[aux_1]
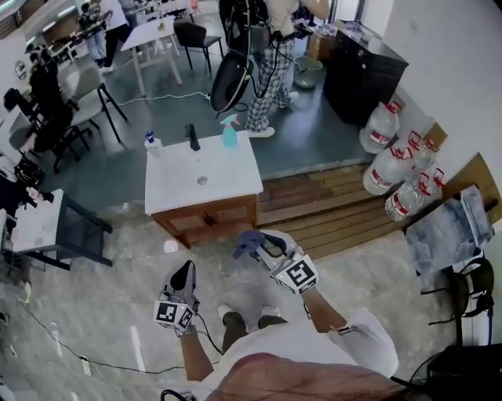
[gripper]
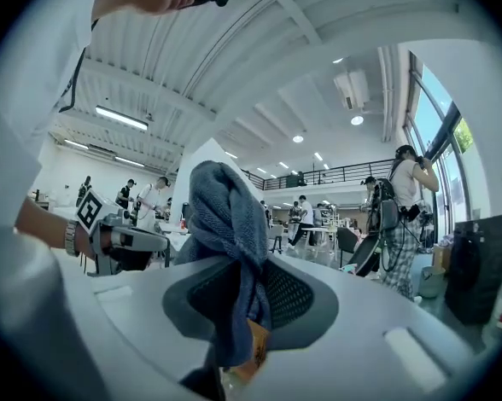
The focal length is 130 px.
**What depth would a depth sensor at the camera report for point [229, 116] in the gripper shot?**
1.86 m

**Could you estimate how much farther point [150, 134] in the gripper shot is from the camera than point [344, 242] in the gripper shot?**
0.90 m

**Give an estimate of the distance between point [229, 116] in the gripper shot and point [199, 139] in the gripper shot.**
1.07 m

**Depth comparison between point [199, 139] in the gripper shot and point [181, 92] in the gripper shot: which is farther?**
Point [199, 139] in the gripper shot

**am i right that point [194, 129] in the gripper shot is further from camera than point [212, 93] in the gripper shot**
Yes

